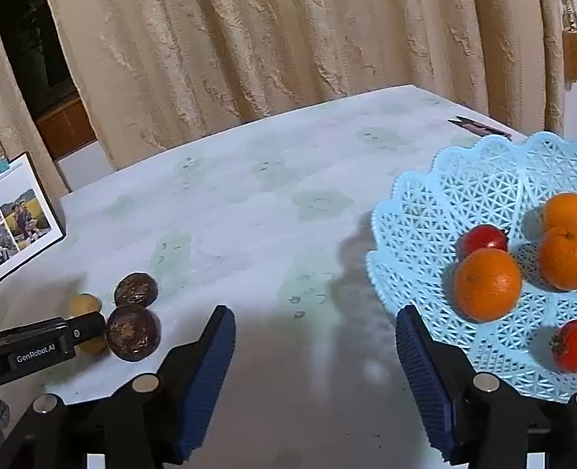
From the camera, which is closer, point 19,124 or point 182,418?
point 182,418

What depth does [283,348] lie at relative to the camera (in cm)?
20.7

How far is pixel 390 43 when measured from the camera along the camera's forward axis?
0.729 metres

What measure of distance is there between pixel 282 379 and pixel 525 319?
0.139 m

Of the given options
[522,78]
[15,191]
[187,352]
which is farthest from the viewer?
[522,78]

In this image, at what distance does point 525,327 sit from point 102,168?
0.907m

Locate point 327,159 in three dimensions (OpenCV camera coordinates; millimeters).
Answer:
(43, -83, 395)

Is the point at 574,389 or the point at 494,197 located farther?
the point at 494,197

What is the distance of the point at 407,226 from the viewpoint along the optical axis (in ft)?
0.674

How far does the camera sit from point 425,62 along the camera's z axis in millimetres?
712

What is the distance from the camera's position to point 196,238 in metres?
0.339

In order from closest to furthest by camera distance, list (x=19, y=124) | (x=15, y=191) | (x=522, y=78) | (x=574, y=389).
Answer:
(x=574, y=389)
(x=15, y=191)
(x=19, y=124)
(x=522, y=78)

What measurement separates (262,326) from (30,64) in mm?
1942

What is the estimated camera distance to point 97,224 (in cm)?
45.0

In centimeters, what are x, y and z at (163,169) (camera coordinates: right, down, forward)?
(-19.1, -9.7, 51.6)

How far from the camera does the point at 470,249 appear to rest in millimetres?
195

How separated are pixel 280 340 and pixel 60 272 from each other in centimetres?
32.2

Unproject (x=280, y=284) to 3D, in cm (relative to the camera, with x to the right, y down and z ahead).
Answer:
(-0.6, 3.5, 25.2)

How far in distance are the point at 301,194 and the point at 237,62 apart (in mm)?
414

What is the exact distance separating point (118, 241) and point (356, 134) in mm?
317

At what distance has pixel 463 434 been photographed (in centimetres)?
6.2

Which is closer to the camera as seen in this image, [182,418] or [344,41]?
[182,418]

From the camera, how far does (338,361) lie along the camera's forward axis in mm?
188
